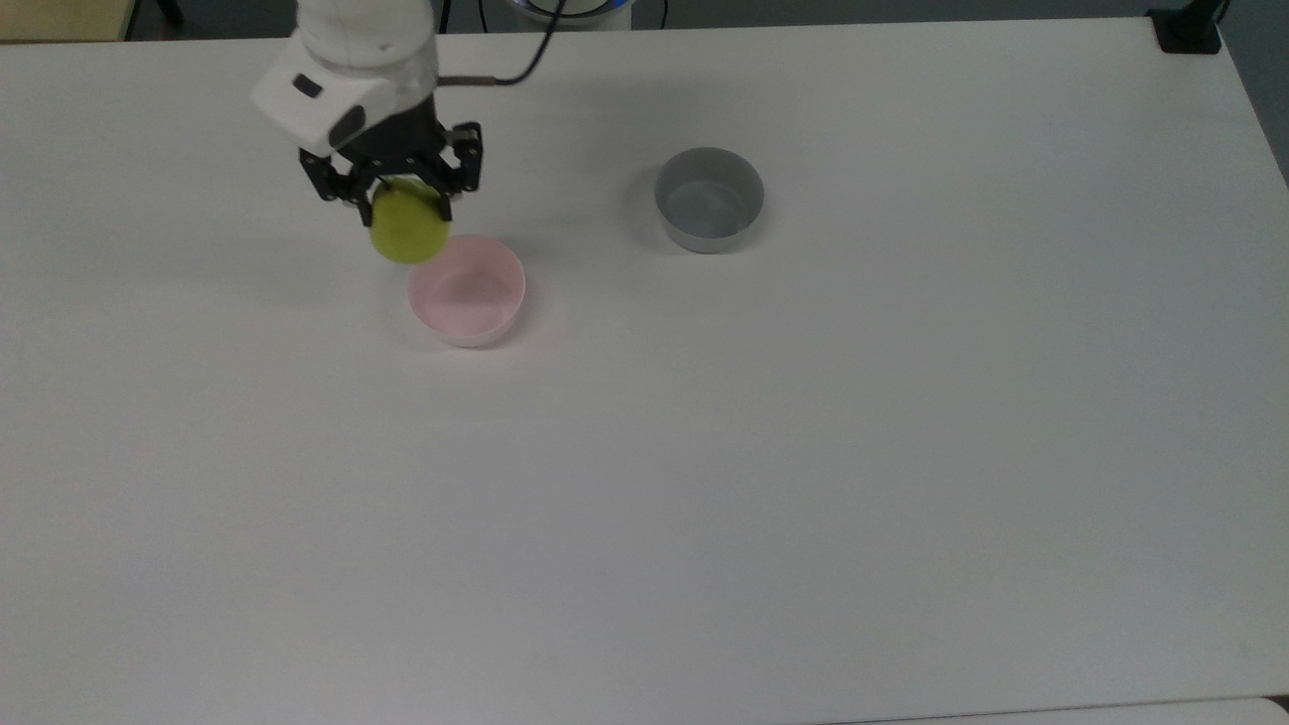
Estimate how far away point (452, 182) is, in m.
0.760
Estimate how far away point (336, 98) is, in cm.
58.5
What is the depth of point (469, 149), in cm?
71.7
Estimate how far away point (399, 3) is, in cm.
55.2
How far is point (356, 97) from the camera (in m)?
0.587
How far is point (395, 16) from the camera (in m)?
0.561
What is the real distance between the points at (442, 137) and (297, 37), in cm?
13.9
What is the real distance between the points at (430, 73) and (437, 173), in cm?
12.6
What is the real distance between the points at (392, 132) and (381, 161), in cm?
5.9
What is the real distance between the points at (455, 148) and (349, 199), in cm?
10.3
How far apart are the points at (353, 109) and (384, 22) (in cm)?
6.2
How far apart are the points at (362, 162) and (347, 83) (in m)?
0.131
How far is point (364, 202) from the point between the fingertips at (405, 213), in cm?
4.7
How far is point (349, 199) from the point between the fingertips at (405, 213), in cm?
6.0
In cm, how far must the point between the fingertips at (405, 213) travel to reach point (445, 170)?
6.4
